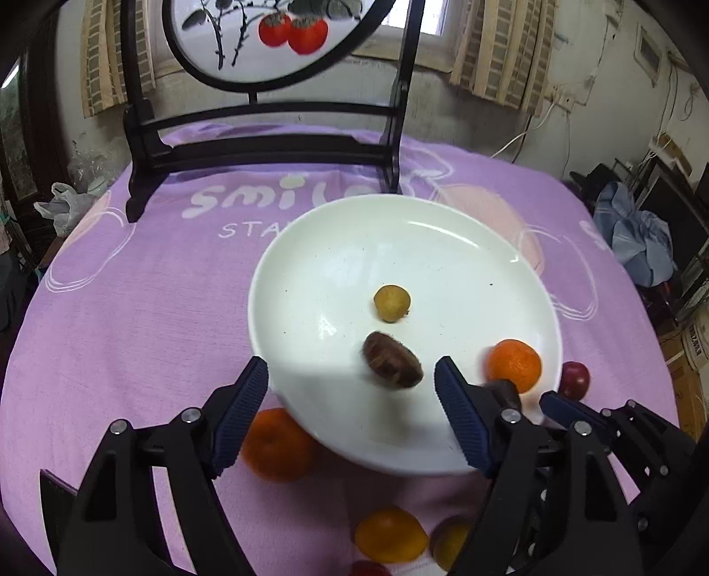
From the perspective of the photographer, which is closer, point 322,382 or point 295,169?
point 322,382

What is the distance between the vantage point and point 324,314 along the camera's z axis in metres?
0.21

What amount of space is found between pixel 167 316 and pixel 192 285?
0.04 meters

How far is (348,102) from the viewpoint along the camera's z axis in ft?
0.84

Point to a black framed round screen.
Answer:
(266, 147)

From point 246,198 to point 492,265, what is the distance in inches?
11.07

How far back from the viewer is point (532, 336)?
0.20 m

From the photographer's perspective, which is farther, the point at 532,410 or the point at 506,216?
the point at 506,216

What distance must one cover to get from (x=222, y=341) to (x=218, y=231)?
0.12 m

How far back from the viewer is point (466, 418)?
79 millimetres

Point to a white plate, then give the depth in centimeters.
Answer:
[442, 247], 26.4 centimeters

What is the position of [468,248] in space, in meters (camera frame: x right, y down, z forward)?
(0.123, -0.045, 0.263)

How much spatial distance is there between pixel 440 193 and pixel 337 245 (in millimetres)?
174

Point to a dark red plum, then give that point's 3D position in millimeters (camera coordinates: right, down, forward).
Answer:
(574, 380), at (188, 75, 162)

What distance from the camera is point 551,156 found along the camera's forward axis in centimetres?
83.0

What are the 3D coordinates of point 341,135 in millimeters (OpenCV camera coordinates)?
(-11, -192, 296)

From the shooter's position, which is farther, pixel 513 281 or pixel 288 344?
pixel 513 281

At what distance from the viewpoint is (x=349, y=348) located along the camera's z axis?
0.19m

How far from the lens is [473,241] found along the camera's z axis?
263 millimetres

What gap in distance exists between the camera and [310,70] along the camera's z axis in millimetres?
203

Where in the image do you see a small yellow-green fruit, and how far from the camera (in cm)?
(392,302), 19.6 cm
